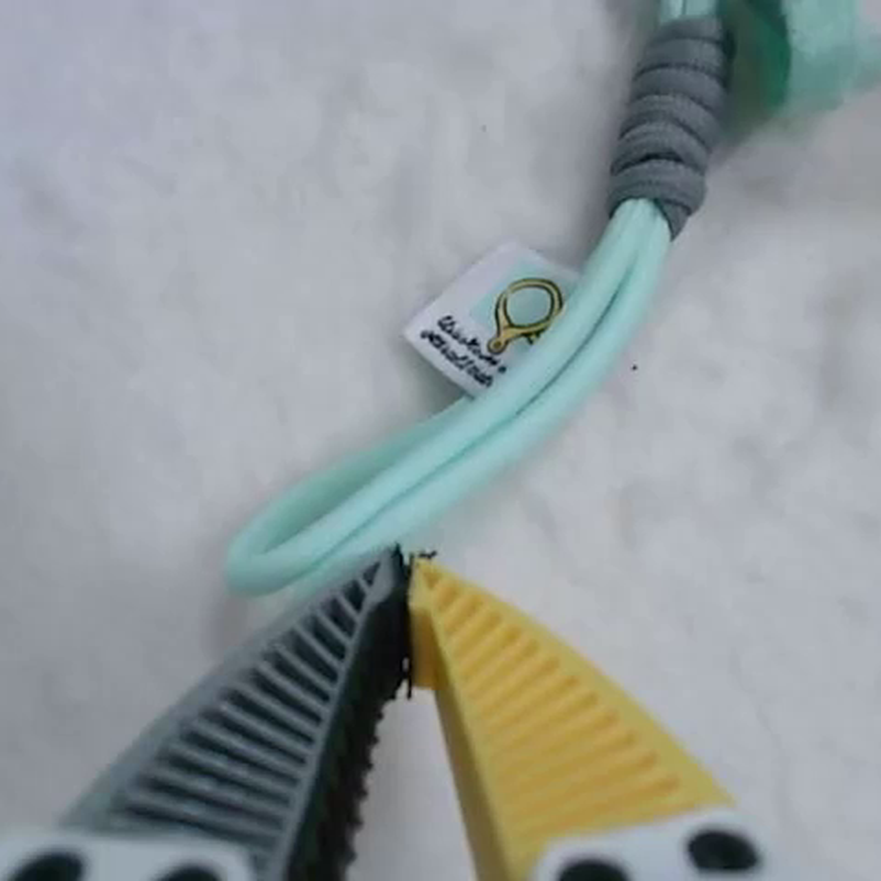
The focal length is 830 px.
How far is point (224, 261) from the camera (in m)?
0.178
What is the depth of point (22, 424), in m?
0.175
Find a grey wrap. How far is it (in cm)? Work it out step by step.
Location: (676, 120)
Edge pixels: (626, 109), (720, 133)
Size in the image = sqrt((720 - 626)^2 + (133 - 109)^2) = 97 px
Actual size ≈ 1.9 cm
Depth = focal length * actual size / size in the image = 830 * 1.9 / 97 = 16.3 cm
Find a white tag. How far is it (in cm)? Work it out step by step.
Location: (492, 322)
Edge pixels: (433, 367), (550, 261)
Size in the image = sqrt((550 - 433)^2 + (367 - 261)^2) = 158 px
Actual size ≈ 3.2 cm
Depth = focal length * actual size / size in the image = 830 * 3.2 / 158 = 16.8 cm
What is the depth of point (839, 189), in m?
0.163
